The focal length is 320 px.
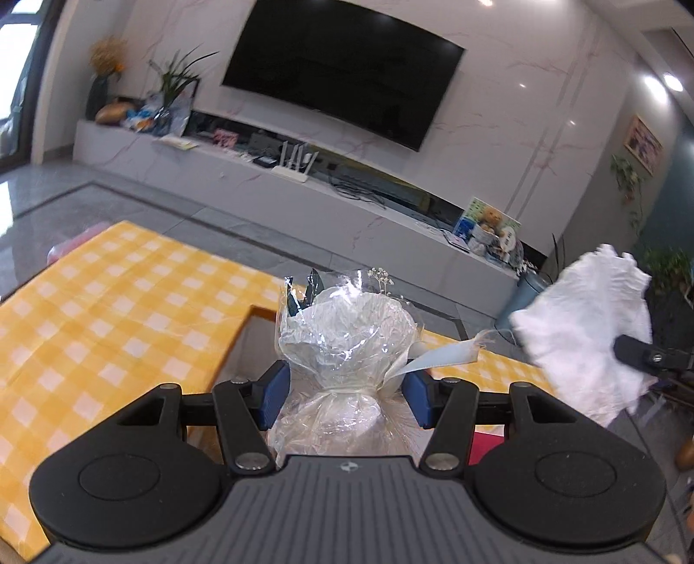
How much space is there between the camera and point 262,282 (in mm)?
562

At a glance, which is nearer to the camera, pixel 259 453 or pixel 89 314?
pixel 259 453

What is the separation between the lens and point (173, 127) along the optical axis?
160.6cm

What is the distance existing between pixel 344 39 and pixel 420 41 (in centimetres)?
40.2

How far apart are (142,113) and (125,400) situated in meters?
2.036

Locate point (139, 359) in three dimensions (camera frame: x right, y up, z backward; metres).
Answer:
(-0.253, -0.083, -0.327)

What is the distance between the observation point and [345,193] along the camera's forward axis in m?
1.742

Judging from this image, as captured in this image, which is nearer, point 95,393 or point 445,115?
point 95,393

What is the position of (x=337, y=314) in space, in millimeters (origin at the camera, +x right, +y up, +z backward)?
(-5, -10, -140)

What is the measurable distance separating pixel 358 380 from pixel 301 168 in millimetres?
1787

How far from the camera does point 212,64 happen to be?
147.5 centimetres

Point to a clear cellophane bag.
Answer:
(347, 339)

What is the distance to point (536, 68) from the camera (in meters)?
1.357

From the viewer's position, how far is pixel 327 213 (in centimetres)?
167.0

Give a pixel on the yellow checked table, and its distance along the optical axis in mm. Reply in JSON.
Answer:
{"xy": [108, 313], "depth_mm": 354}

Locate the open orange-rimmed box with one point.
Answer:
(242, 342)

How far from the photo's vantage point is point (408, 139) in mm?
1589

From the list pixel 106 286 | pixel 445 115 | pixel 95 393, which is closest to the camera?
pixel 95 393

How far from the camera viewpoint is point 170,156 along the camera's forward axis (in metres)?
1.531

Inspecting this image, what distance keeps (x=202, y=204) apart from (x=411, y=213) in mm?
1224
